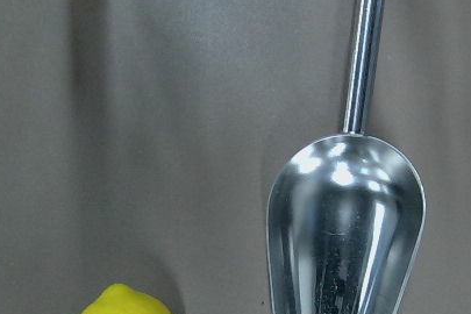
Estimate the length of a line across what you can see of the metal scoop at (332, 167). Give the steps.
Actual size ≈ 7.6 cm
Opposite edges: (284, 167), (412, 167)
Size in pixels = 412 - 284 = 128 px
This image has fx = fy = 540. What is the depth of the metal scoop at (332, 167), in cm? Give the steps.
Depth = focal length × actual size / size in pixels = 540 × 7.6 / 128 = 32.1 cm
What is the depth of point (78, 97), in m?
0.36
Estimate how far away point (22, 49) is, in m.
0.36
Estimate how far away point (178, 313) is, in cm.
35.5
